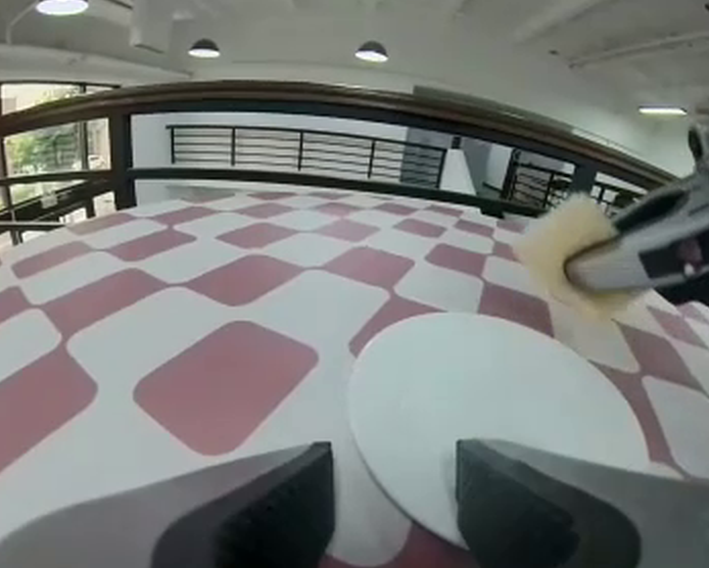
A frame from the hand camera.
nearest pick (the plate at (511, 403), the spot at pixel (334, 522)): The spot at pixel (334, 522)
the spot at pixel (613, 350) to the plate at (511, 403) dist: 0.137 meters
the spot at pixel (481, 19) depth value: 3.572 meters
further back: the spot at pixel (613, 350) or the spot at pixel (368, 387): The spot at pixel (613, 350)
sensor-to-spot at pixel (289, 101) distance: 0.673 meters
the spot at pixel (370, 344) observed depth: 0.180 meters
